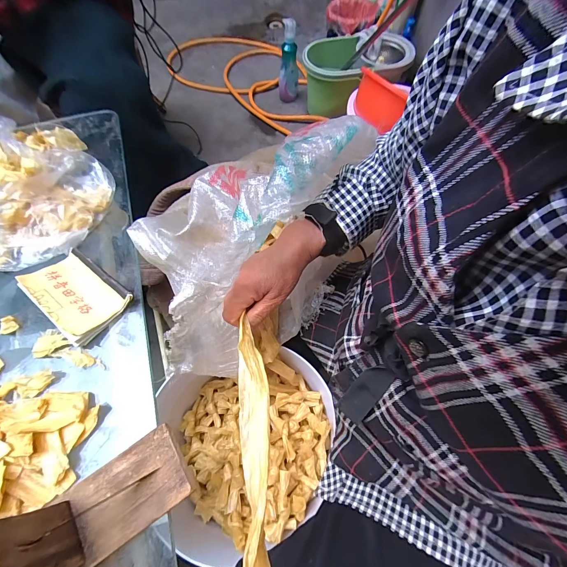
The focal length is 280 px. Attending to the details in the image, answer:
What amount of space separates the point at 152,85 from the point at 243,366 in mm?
1784

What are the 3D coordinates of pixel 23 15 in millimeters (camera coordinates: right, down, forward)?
(-649, -668, 708)

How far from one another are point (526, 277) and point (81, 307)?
1.582ft

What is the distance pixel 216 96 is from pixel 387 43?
830mm

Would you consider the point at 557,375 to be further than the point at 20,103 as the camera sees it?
No

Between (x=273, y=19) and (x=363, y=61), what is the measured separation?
1.27m

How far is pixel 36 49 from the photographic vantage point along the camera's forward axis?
750 millimetres

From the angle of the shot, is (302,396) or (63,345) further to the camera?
(302,396)

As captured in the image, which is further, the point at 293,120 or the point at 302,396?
the point at 293,120

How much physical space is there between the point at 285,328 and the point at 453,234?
318 millimetres

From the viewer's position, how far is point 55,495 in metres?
0.31

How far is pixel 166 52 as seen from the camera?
164.4 centimetres

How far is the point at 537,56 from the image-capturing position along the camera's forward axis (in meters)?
0.14

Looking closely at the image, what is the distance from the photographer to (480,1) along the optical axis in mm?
171

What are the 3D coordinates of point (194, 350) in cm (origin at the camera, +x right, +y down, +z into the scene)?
(-11.6, 8.8, 37.0)

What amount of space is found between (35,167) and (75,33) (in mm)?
419

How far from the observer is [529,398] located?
0.478ft

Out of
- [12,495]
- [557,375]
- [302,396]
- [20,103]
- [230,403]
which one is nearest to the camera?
[557,375]

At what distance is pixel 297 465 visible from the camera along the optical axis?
43.8cm

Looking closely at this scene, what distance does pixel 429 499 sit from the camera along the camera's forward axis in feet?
0.97

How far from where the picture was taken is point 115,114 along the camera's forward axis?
0.63 metres

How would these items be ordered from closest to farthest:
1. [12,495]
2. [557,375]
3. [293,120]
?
[557,375] < [12,495] < [293,120]

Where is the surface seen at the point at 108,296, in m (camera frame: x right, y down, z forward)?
(-0.251, 0.019, 0.407)
